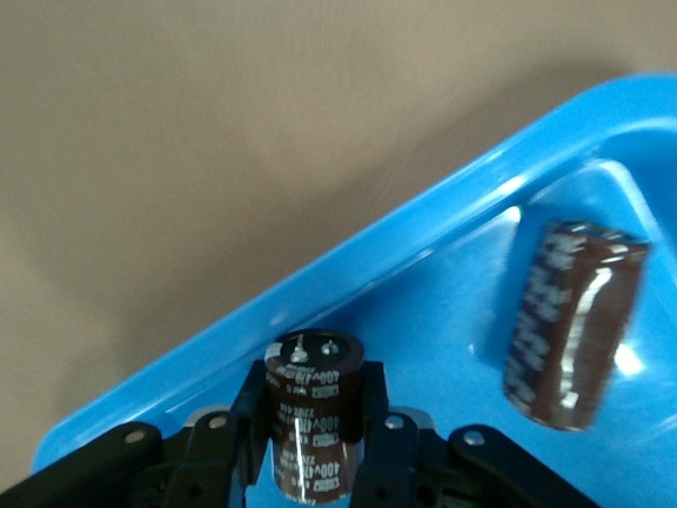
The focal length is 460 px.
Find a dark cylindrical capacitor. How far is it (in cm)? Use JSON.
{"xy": [583, 281], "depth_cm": 12.9}
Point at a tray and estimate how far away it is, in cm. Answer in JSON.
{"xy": [427, 283], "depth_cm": 16.1}
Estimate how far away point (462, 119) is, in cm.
15.1
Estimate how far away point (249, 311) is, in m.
0.135
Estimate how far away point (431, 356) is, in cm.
16.8
